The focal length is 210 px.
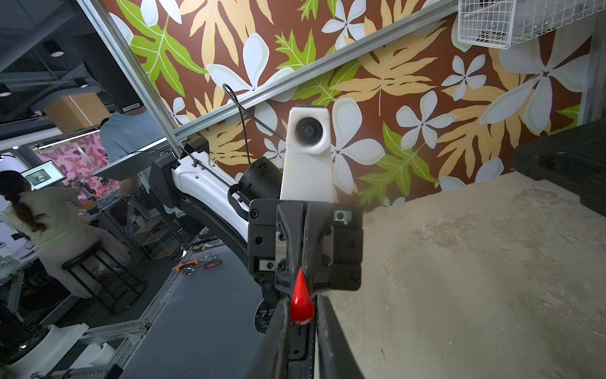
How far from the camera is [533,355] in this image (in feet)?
0.92

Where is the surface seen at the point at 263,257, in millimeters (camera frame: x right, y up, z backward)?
(-35, -59, -196)

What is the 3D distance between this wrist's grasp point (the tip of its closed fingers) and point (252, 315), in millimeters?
489

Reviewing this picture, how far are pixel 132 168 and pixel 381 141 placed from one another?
2.945ft

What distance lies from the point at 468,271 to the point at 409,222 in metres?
0.17

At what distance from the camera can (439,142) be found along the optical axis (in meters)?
0.59

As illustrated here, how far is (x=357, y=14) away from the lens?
46.7 cm

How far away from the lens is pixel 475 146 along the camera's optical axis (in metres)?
0.58

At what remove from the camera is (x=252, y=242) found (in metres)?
0.19

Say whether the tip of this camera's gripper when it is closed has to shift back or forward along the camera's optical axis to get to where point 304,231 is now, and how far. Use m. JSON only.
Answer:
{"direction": "forward", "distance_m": 0.043}

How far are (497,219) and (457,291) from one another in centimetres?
20.0

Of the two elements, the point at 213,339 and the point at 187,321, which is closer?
the point at 213,339

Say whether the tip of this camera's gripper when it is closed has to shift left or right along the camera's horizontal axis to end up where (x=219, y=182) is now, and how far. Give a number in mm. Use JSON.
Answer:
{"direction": "left", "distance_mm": 131}

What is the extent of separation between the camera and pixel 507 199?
0.49m

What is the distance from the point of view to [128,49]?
1.744 feet

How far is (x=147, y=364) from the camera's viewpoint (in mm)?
519

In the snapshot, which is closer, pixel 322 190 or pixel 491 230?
pixel 322 190

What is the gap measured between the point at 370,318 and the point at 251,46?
0.61 m

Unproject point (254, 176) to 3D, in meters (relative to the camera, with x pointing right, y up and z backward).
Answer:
(-0.057, 0.014, -0.260)

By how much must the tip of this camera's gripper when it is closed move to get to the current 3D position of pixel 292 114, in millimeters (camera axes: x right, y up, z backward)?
(-8, 106, -73)

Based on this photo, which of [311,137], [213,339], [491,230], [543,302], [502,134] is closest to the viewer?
[311,137]

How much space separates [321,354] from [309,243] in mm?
66

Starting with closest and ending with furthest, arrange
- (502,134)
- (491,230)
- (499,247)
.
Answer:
(499,247), (491,230), (502,134)

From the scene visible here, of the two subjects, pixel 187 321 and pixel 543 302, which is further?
pixel 187 321

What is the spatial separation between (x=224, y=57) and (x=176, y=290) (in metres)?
0.69

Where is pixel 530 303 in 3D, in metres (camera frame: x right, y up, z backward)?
(0.350, -0.164, -0.325)

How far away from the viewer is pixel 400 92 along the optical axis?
1.757 feet
